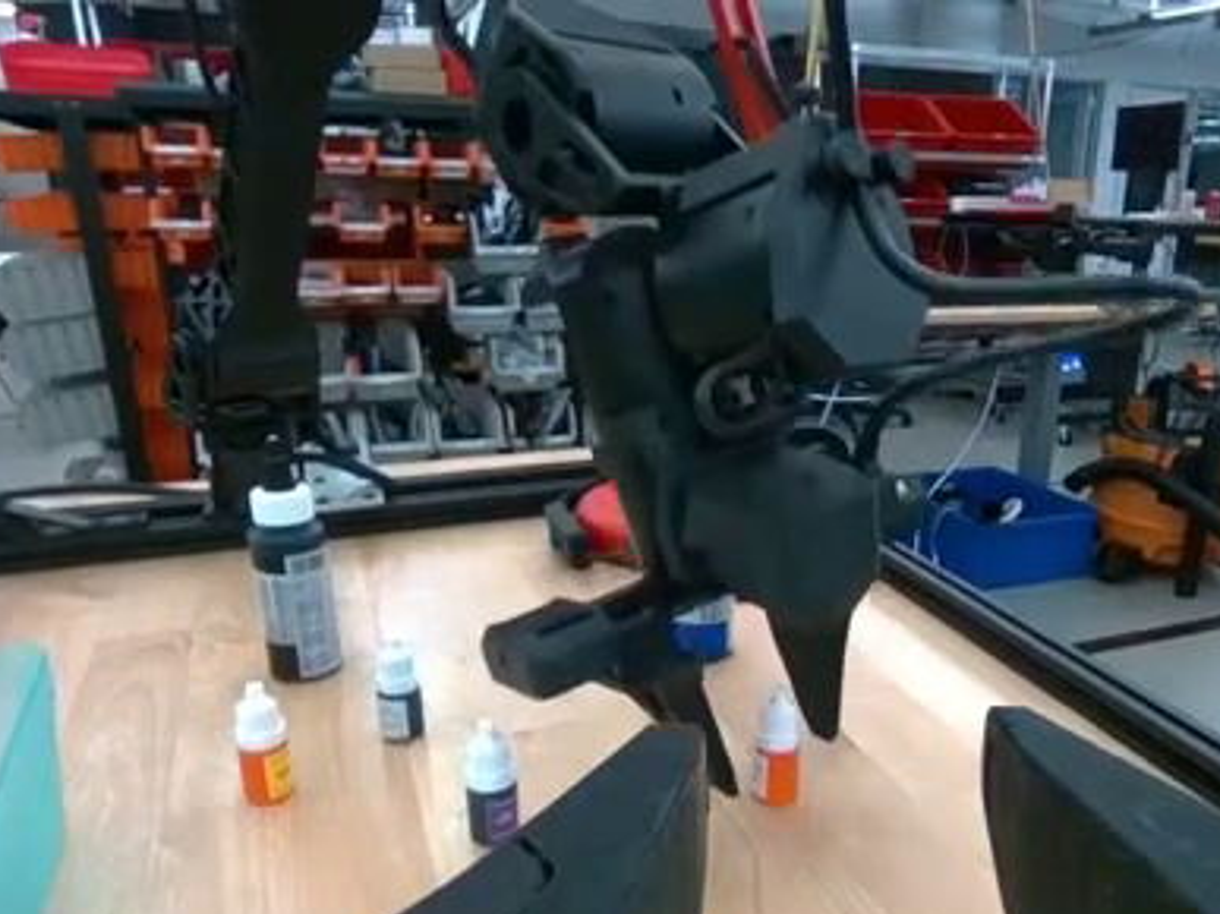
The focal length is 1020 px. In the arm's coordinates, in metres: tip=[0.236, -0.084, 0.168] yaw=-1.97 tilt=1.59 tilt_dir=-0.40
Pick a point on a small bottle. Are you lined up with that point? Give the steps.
Small bottle: at (256, 713)
Spot straight below the gripper: below the image
Error right in the image ≈ -0.203 m
Error up in the image ≈ 0.263 m
Image right, in the arm's axes = (cos(yaw), sin(yaw)) = (cos(-1.97), sin(-1.97)) = (-0.389, -0.921)
Image up, in the arm's axes = (-sin(yaw), cos(yaw)) = (0.921, -0.389)
Move = error right * image right + error up * image up = -0.203 * (-0.389, -0.921) + 0.263 * (0.921, -0.389) = (0.321, 0.085) m
Goal = tip + move = (0.236, -0.084) + (0.321, 0.085) = (0.557, 0.001) m
Length of the move = sqrt(0.321^2 + 0.085^2) = 0.332 m
Lined up (within 0.02 m)? 0.332 >= 0.02, so no
